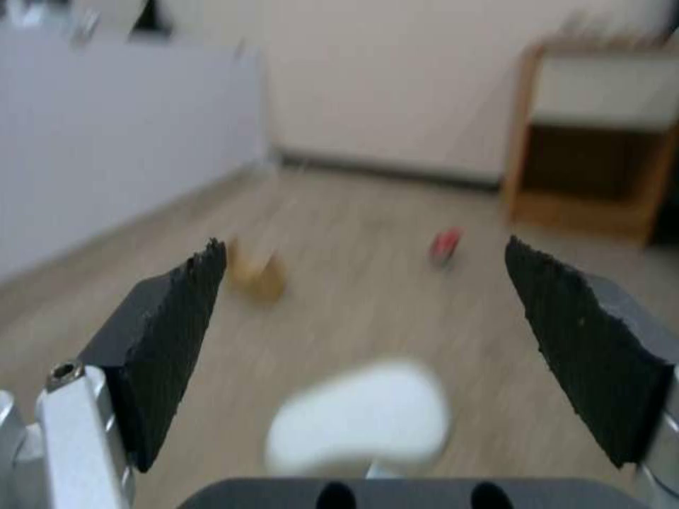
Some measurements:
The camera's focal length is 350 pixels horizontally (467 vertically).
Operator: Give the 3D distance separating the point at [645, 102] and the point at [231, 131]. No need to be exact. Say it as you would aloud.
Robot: One hundred forty-one centimetres
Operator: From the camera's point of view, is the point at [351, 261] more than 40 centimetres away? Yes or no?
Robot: Yes
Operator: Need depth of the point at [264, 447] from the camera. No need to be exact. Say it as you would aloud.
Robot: Forty-nine centimetres
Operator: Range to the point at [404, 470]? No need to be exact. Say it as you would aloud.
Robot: Forty-six centimetres
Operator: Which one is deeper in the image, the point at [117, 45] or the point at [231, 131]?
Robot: The point at [231, 131]
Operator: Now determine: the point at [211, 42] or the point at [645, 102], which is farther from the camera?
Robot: The point at [211, 42]
